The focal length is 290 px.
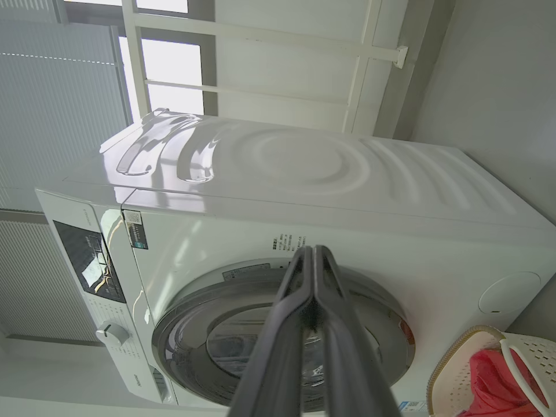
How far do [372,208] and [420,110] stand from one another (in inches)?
33.32

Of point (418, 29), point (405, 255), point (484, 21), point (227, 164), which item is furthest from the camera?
point (418, 29)

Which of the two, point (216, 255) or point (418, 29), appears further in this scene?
point (418, 29)

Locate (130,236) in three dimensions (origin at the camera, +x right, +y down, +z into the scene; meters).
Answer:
(-0.211, 0.041, 0.426)

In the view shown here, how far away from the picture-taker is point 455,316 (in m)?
0.484

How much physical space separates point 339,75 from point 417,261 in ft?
3.475

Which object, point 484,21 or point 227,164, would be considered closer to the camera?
point 227,164

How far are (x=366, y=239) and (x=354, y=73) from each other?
1008mm

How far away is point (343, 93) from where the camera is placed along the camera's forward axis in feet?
4.227

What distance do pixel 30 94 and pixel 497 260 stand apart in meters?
1.963

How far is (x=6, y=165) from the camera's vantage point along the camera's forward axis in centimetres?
163.7

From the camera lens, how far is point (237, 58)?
128.4 centimetres

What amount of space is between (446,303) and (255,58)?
47.32 inches

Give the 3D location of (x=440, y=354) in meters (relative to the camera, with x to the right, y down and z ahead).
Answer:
(0.339, 0.306, 0.545)

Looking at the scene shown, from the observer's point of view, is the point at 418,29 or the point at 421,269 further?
the point at 418,29

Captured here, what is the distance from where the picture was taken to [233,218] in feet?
1.312

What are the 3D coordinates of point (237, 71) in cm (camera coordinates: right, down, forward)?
(-17.4, -59.3, 130.9)

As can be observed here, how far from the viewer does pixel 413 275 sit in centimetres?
43.7

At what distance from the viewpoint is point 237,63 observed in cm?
129.3

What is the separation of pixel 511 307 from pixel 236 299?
492 mm

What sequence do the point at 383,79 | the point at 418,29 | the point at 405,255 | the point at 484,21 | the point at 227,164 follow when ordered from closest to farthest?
the point at 405,255, the point at 227,164, the point at 484,21, the point at 418,29, the point at 383,79

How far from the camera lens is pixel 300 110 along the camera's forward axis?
4.444ft

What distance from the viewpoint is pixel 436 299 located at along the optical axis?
1.516 feet
